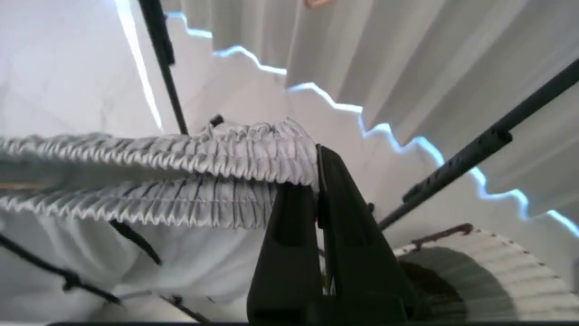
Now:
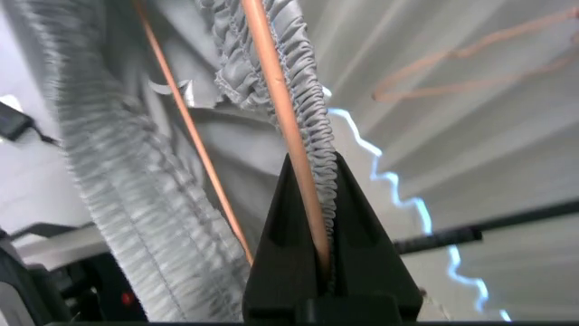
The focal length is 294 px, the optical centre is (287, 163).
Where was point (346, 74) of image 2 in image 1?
[293, 45]
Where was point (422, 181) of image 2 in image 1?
[414, 118]
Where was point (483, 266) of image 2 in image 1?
[512, 173]
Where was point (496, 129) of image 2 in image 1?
[465, 28]
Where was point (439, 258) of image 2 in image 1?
[464, 186]
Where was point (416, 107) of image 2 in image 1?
[375, 45]
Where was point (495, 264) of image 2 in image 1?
[523, 167]
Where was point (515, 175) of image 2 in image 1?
[504, 66]
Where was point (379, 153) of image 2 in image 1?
[360, 109]
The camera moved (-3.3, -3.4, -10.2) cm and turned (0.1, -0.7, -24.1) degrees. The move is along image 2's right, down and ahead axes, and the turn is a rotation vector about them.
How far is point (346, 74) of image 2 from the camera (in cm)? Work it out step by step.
Match in image 1: (293, 45)
Lens distortion: small
Without the rotation = (293, 45) rotated by (-0.1, 0.7, 24.1) degrees = (344, 59)
Shift in y = 59 - 74 = -15 px
Pixels from centre = 59 - 163 = -104 px
Depth = (focal length * move down - pixels from centre * move ahead) / shift = (294 * (-3.4) - (-104) * (-10.2)) / (-15) = (-999.6 - 1060.8) / (-15) = -2060.4 / (-15) = 137.4 cm
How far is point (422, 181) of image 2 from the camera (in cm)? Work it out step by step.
Match in image 1: (414, 118)
Lens distortion: small
Without the rotation = (414, 118) rotated by (-0.1, 0.7, 24.1) degrees = (425, 175)
Shift in y = 175 - 181 = -6 px, too small to triangulate
Estimated depth ≈ 127.0 cm
